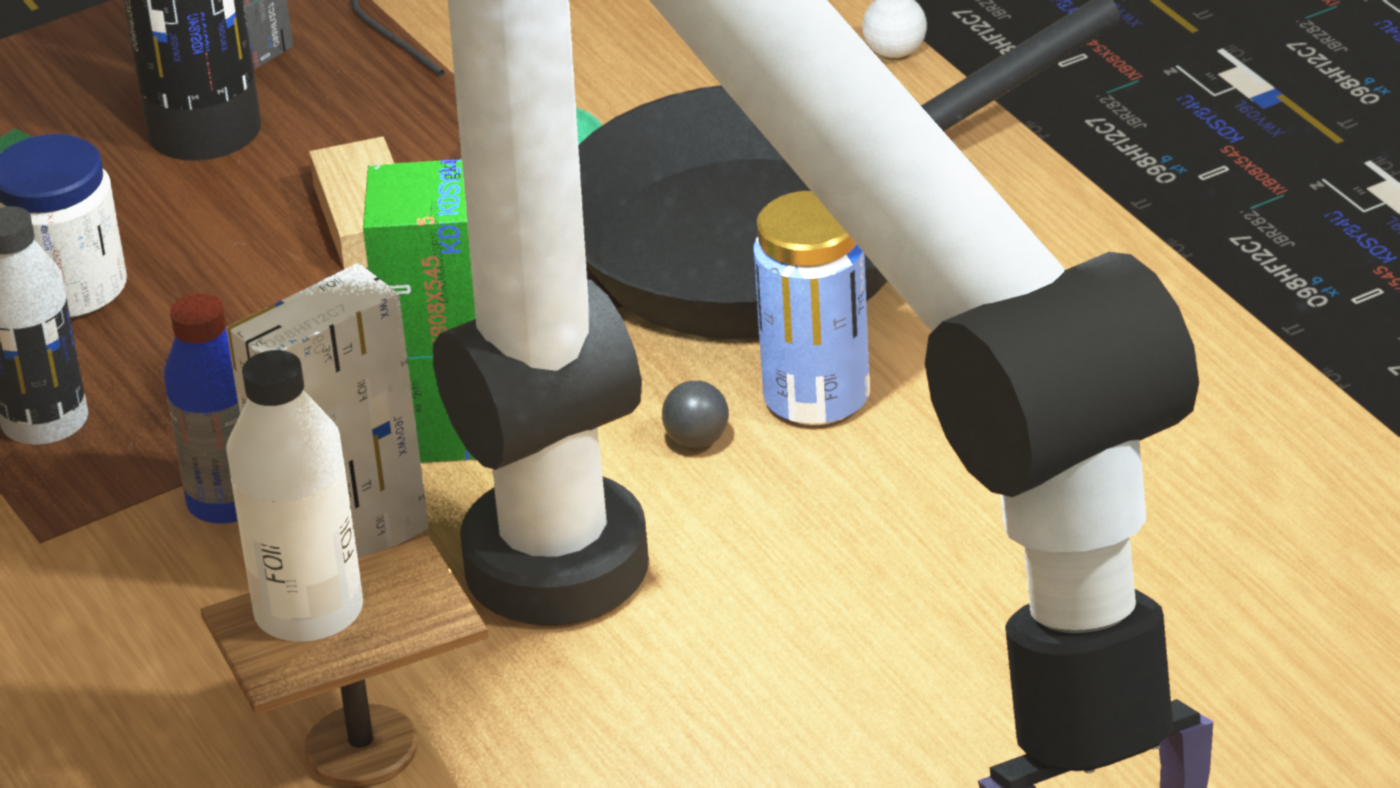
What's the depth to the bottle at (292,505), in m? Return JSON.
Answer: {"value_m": 2.05}
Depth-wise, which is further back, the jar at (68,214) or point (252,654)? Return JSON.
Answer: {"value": "jar at (68,214)"}
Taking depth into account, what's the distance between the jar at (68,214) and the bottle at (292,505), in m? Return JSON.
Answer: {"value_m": 0.48}
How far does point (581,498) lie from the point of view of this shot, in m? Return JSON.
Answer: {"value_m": 2.22}
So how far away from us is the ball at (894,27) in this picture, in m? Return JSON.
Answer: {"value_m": 2.66}
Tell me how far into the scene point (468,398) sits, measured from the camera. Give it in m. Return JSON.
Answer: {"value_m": 2.18}
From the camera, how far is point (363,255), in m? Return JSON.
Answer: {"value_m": 2.52}
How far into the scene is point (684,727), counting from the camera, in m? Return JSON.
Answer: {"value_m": 2.17}
